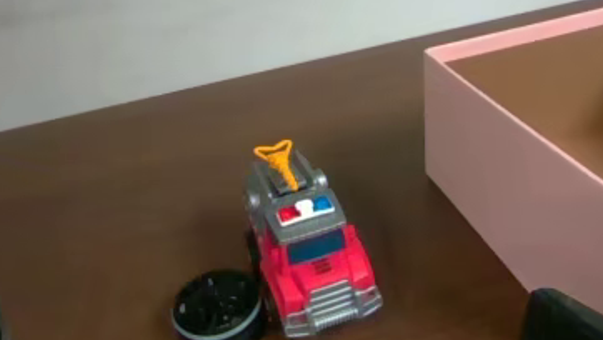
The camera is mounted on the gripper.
The black wheel @ (219, 309): how far in front of the fingers, along the direction the hand points? (Unit: millimetres) Reply in plain English.
159 mm along the approach axis.
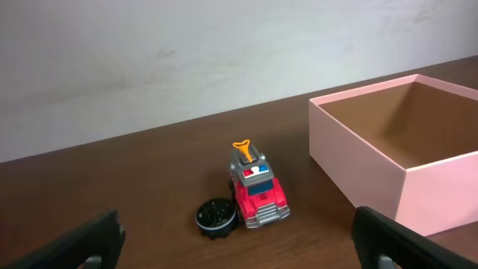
The black wheel @ (216, 214): how far in front of the fingers, along the direction the hand points? (Unit: millimetres) Reply in plain English.
160 mm along the approach axis.
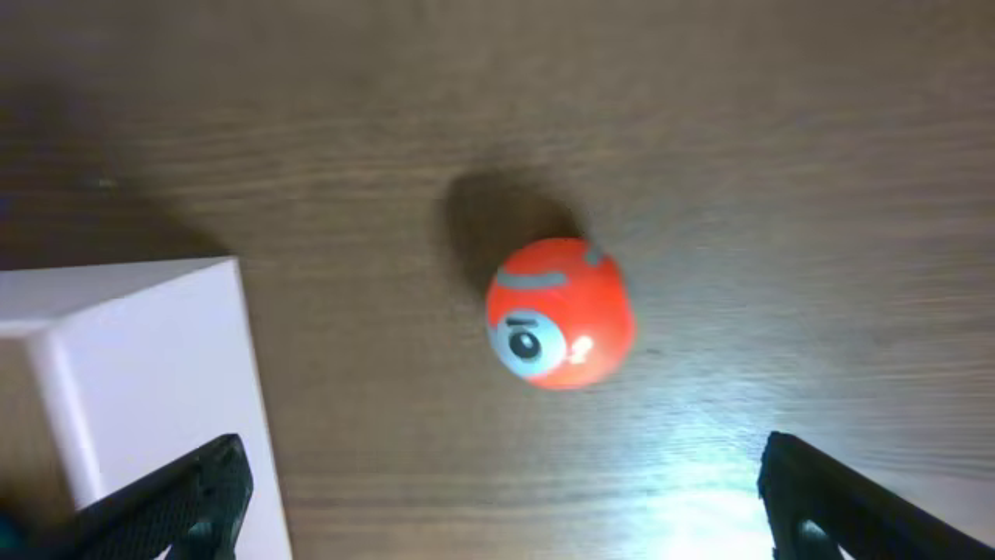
The red ball: how far in front of the fingers, along the direction the hand points? (Unit: millimetres) Reply in plain English.
90 mm along the approach axis.
